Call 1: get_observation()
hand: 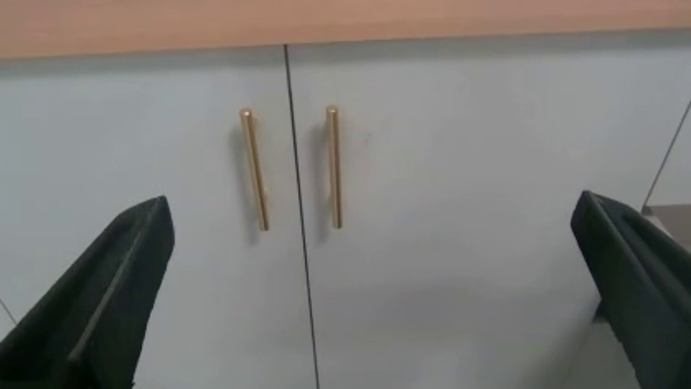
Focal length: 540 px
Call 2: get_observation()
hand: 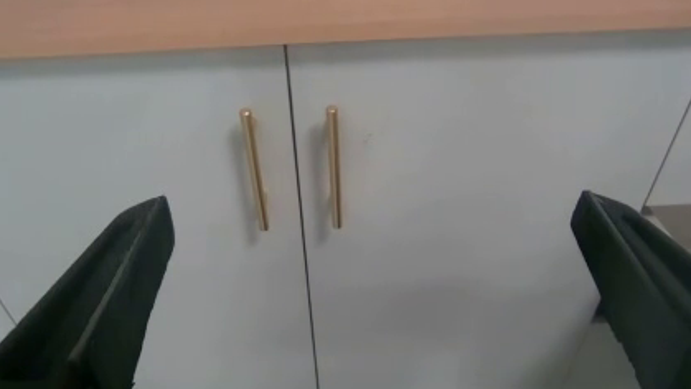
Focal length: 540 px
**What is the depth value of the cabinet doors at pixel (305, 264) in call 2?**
Roughly 64.9 cm.

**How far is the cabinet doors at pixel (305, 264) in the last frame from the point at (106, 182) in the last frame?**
About 24.2 cm.

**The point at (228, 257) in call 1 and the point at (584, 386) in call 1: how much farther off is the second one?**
by 23.2 cm

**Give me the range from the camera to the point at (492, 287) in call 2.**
The depth is 69.9 cm.

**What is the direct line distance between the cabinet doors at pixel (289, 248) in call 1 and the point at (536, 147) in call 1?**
It comes to 29.3 cm.

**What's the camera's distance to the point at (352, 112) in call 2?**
Estimated at 52.1 cm.

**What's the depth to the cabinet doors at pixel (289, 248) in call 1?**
Roughly 62.8 cm.

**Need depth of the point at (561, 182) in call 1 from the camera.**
About 59.5 cm from the camera.

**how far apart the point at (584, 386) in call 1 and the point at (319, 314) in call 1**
It's about 47.9 cm.

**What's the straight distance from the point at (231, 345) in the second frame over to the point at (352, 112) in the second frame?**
Around 39.5 cm, point to point.

